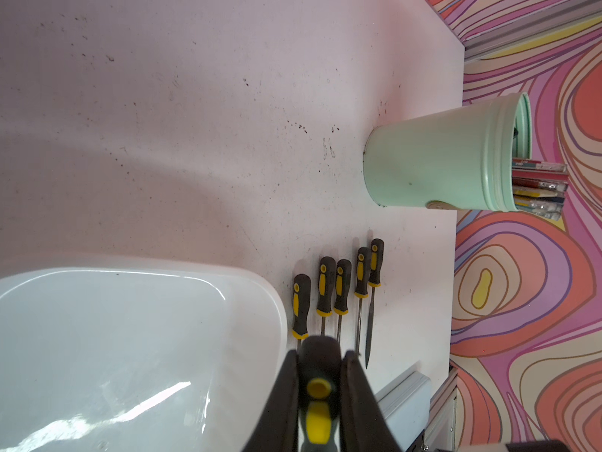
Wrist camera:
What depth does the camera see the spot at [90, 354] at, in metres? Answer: I'd say 0.165 m.
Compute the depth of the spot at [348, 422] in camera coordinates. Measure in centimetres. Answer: About 6.5 cm.
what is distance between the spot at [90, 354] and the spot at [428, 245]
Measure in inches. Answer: I get 18.9 in.
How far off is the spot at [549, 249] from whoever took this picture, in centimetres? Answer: The spot at [549, 249] sits about 47.9 cm away.
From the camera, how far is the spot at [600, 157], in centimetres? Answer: The camera is 41.9 cm from the spot at [600, 157].
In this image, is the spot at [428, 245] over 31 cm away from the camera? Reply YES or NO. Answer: YES
